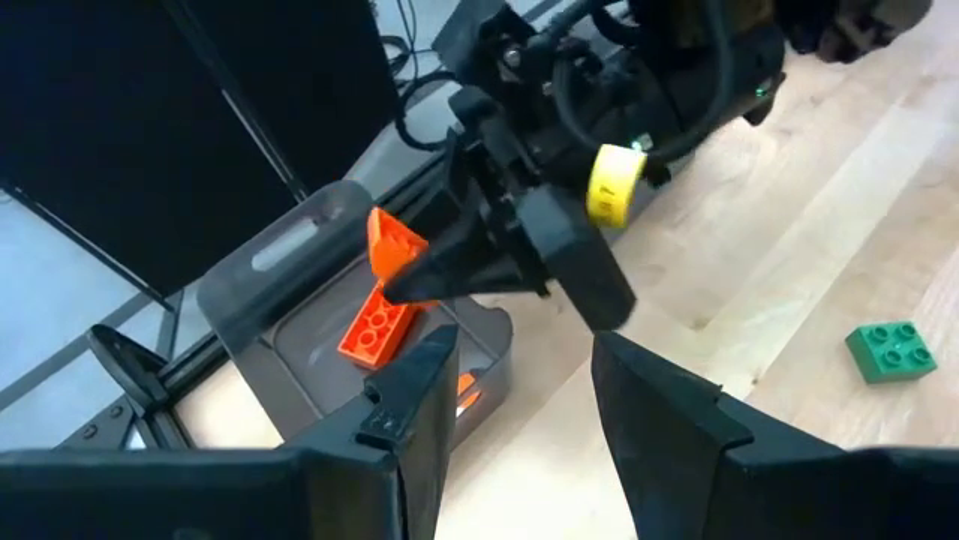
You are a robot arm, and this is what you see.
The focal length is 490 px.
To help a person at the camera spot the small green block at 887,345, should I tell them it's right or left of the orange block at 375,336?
Right

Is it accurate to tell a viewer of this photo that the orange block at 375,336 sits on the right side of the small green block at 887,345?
No

